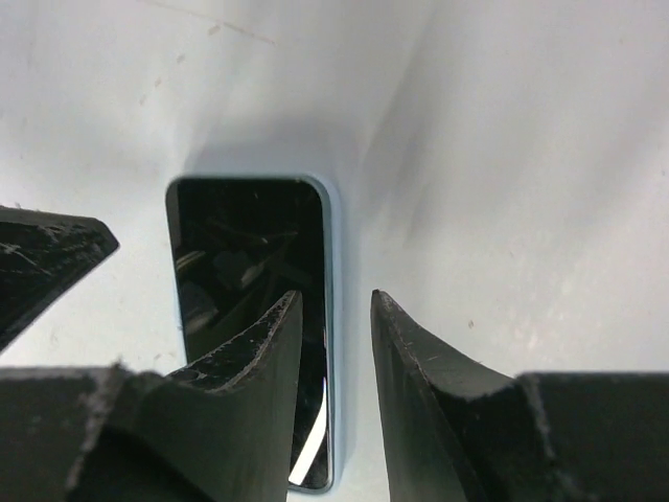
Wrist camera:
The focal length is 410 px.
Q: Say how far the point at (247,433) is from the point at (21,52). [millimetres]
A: 233 millimeters
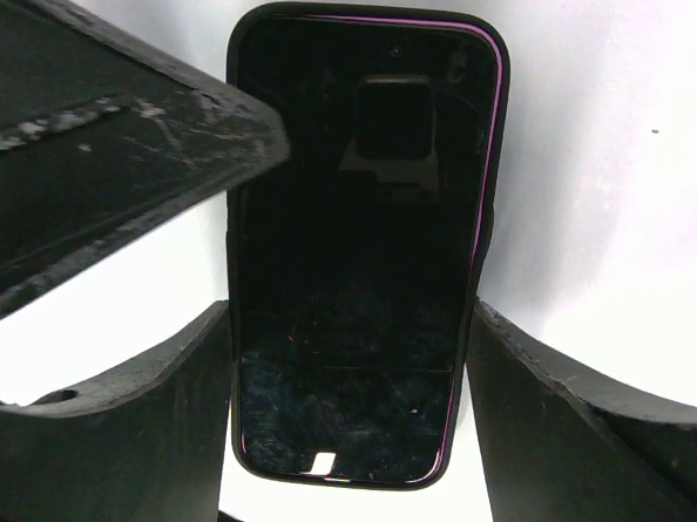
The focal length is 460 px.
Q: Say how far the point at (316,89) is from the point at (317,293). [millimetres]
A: 61 millimeters
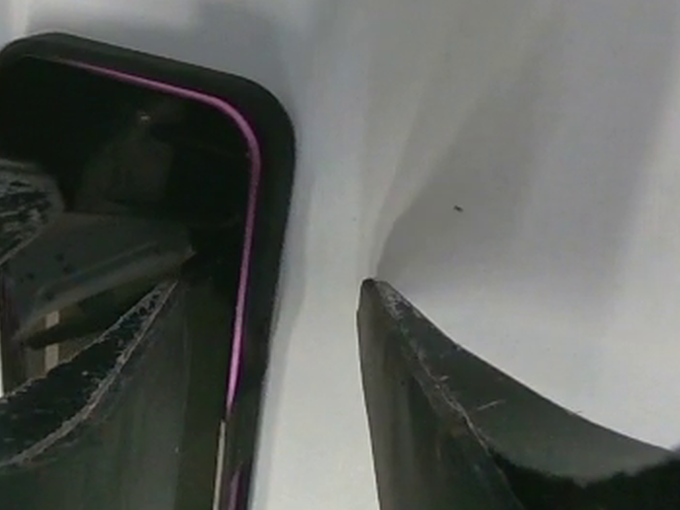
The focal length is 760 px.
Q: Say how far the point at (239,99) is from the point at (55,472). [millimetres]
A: 98 millimeters
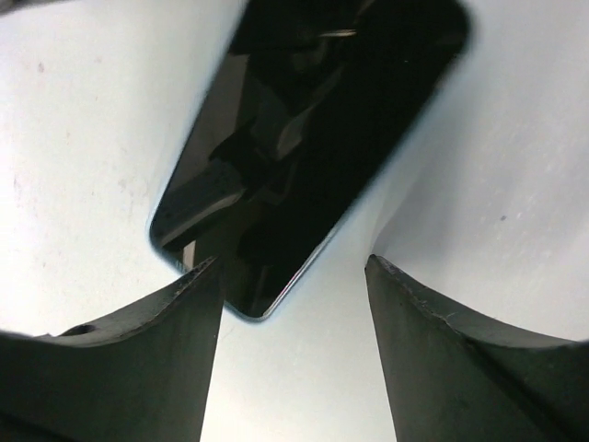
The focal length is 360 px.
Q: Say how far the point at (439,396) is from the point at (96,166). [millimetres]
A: 187 millimeters
